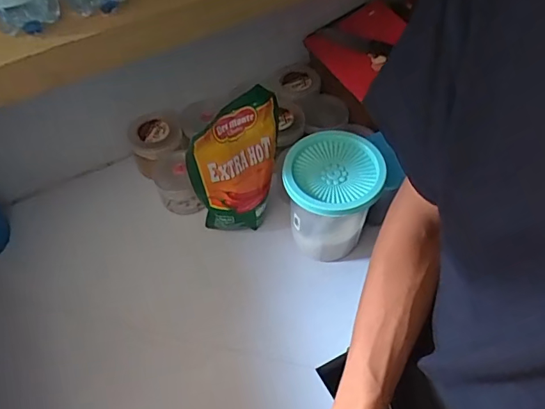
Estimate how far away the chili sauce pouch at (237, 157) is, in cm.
64.6
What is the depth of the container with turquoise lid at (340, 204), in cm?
67.1
